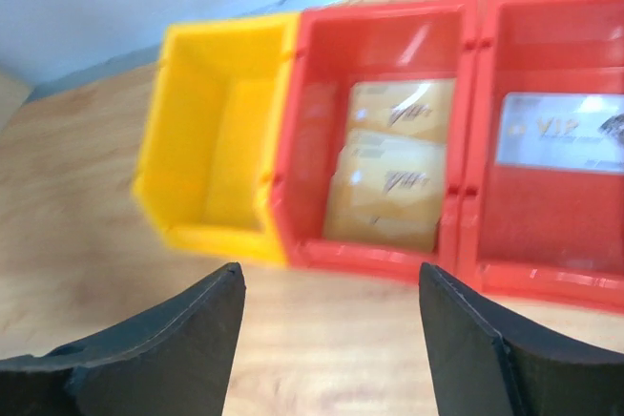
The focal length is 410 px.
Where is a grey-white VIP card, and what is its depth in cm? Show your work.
Location: (566, 131)
Edge pixels: (566, 169), (572, 94)
Size in the image = √((572 - 566)² + (169 - 94)²) = 75 px
True size ≈ 5.5 cm
Depth = focal length × true size / size in the image = 410 × 5.5 / 75 = 30.1 cm
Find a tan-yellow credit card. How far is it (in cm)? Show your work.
Location: (395, 107)
Edge pixels: (396, 133), (403, 81)
Size in the image = √((403 - 396)² + (133 - 81)²) = 52 px
True size ≈ 4.5 cm
Depth = focal length × true size / size in the image = 410 × 4.5 / 52 = 35.5 cm
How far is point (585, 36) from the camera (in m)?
0.258
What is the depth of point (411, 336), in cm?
30.3
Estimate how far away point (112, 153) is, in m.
0.444
